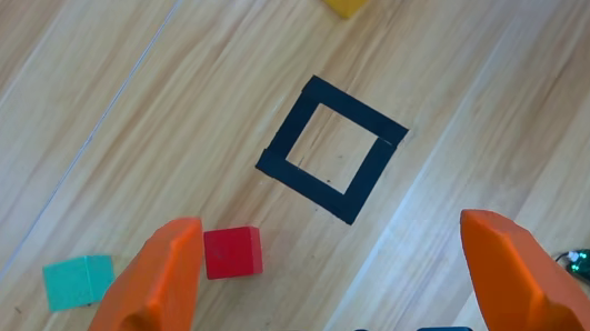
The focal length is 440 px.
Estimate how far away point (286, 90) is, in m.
0.41
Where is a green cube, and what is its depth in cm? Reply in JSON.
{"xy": [77, 280], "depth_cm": 36.5}
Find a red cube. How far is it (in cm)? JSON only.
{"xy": [232, 253], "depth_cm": 35.6}
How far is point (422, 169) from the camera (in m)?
0.39
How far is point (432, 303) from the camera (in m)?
0.38
